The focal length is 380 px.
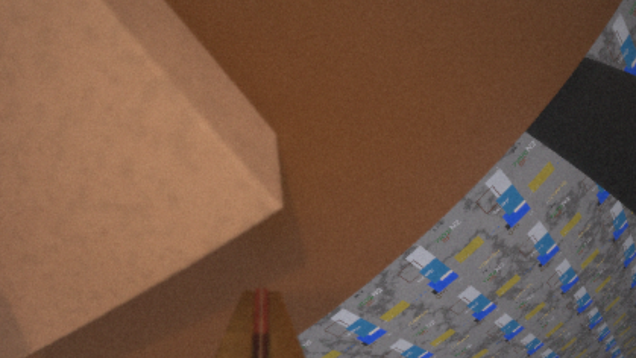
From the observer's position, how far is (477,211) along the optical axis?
1.060 m

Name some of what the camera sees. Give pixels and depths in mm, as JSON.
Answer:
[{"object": "box", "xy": [23, 100], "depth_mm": 45}]

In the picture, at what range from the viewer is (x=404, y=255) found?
43.17 inches

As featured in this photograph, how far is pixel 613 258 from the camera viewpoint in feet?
4.459

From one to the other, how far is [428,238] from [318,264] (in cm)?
103.4

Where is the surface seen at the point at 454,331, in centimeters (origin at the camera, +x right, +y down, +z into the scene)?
(54.5, 59.8, 134.4)

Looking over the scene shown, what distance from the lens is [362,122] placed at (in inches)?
3.59

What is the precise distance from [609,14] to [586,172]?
0.662 ft

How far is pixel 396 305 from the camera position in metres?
1.206

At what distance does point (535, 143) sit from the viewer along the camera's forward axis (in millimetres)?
980

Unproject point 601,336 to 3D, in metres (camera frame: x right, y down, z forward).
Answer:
(1.766, 0.986, 1.746)

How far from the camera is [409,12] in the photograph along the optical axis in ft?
0.262

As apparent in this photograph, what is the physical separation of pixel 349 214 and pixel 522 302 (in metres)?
1.574

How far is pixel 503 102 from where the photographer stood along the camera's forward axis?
94mm
